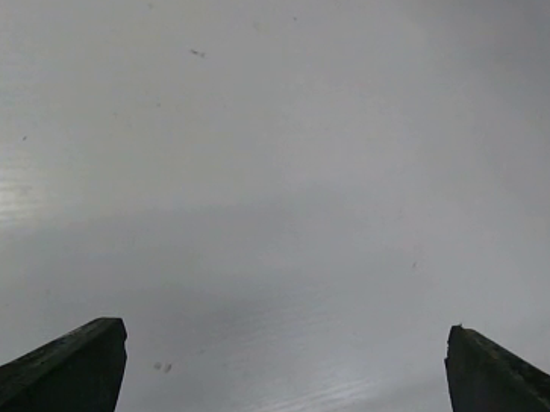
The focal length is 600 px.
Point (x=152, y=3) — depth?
Approx. 30.8 centimeters
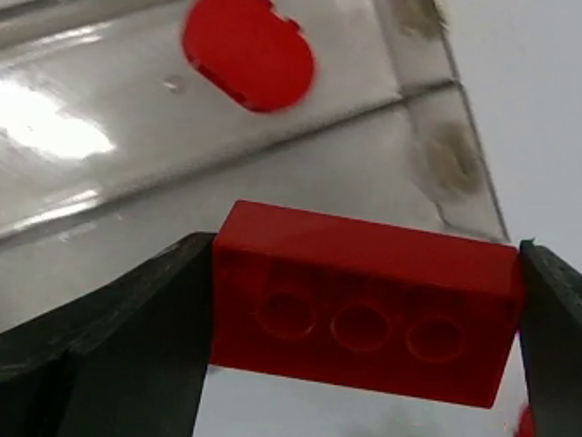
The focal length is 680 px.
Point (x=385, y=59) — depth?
Approx. 35.1 centimeters
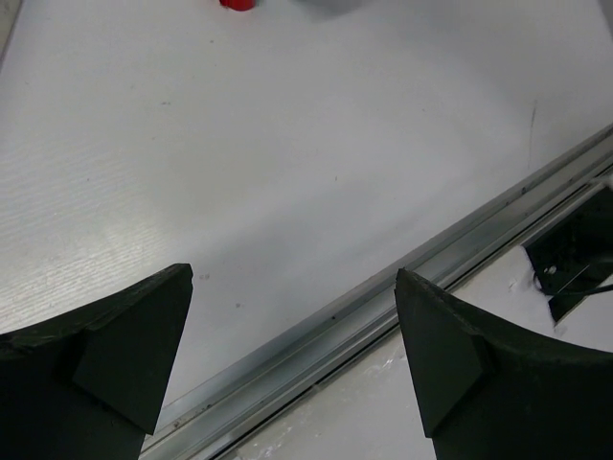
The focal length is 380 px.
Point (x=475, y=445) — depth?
Approx. 8.1 centimeters
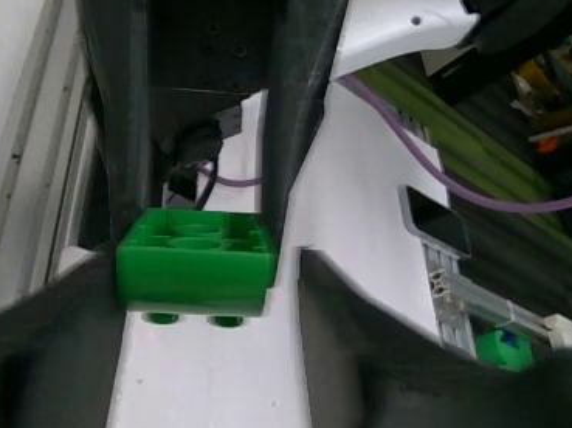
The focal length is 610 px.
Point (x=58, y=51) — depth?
Approx. 56.3 centimeters
